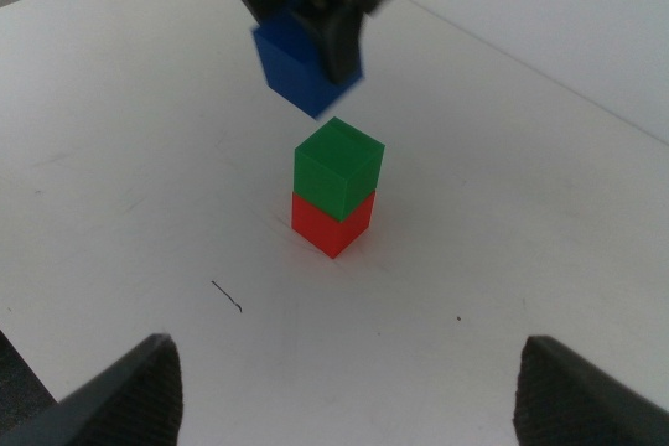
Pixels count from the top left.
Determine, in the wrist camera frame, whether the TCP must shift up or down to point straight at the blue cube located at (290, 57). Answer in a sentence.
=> Move up in the image.
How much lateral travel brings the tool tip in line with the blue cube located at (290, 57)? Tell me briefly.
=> About 27 millimetres left.
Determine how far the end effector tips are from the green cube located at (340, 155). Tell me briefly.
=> Roughly 304 millimetres.
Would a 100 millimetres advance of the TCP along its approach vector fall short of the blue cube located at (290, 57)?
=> Yes
